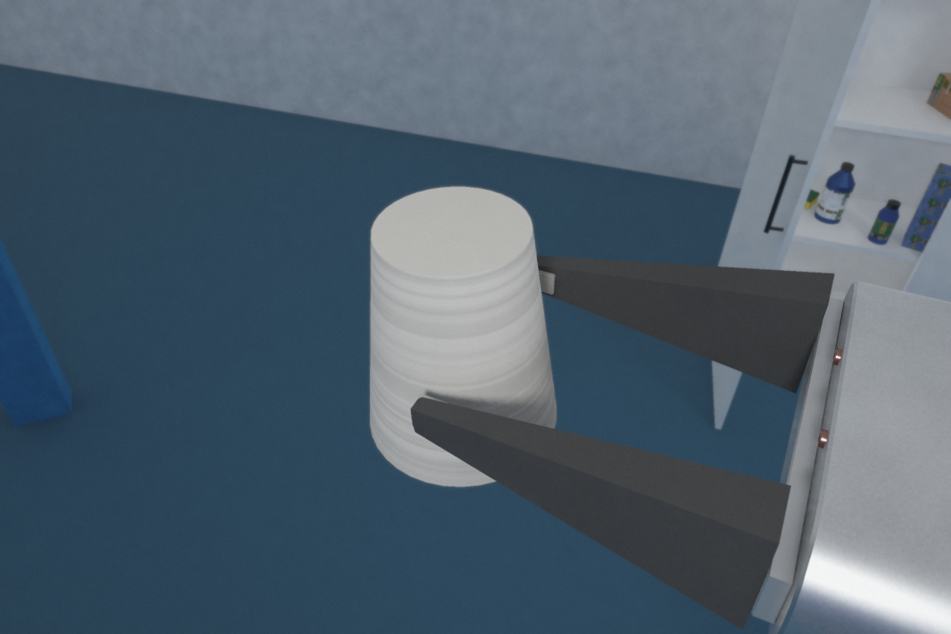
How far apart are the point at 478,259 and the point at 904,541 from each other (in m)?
0.126

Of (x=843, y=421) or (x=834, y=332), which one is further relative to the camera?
(x=834, y=332)

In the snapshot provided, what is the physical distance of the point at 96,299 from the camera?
2.127 m

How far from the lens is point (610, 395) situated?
1.896 metres

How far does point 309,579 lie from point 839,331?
4.663ft

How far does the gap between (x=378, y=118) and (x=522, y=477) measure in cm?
296.5

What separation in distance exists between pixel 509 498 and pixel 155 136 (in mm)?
2172

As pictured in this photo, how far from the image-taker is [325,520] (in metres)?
1.580

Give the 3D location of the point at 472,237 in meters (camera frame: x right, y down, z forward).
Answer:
(-0.001, -0.024, 0.222)

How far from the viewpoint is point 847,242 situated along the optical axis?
187.3cm

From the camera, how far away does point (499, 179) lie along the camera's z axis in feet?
8.988

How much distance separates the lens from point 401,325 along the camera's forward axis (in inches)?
8.79

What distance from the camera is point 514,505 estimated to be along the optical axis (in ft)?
5.335

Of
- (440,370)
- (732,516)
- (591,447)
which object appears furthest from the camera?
(440,370)

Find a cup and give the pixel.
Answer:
(455,322)

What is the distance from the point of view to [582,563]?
152.1 cm

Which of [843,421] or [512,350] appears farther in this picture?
[512,350]

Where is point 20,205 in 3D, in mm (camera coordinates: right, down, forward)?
(-1558, -383, 2499)
